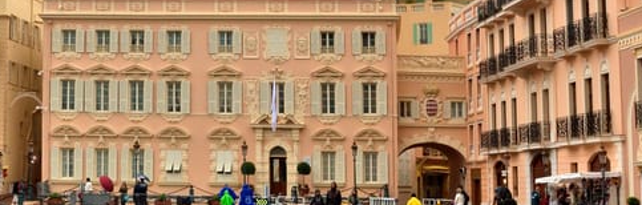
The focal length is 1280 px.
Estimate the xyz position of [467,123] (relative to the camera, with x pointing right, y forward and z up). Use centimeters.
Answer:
(673, 6001, -95)

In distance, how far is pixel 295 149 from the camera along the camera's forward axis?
192 ft

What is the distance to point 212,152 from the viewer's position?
5855 centimetres

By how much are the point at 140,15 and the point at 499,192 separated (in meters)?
25.0

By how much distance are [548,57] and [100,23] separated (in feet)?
74.0

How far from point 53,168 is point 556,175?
945 inches

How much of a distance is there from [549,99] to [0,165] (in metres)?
26.5

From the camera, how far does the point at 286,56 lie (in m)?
59.2

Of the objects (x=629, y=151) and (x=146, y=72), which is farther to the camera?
(x=146, y=72)

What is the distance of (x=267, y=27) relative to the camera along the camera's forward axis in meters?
59.4

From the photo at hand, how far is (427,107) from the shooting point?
60.8 meters

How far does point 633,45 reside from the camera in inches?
1561

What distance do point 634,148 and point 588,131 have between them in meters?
2.85

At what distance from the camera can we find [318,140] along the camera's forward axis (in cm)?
5872

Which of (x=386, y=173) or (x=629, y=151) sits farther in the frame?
(x=386, y=173)

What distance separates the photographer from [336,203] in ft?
116

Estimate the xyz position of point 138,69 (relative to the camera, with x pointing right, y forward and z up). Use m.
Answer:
(-8.45, 58.81, 1.51)

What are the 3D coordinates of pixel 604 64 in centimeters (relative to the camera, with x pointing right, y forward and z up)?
(906, 4201, 123)

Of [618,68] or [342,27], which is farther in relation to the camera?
[342,27]

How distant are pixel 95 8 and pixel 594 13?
83.2 feet

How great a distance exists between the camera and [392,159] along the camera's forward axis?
58.9m
